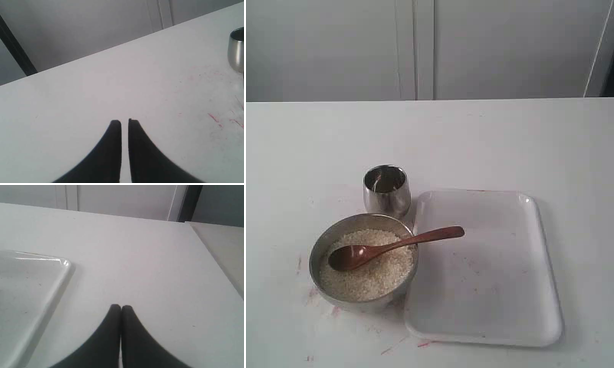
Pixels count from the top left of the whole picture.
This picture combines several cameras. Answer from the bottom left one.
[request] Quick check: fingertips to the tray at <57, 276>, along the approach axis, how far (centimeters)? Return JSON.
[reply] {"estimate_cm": 27}
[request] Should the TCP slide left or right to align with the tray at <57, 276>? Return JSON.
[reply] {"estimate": "left"}
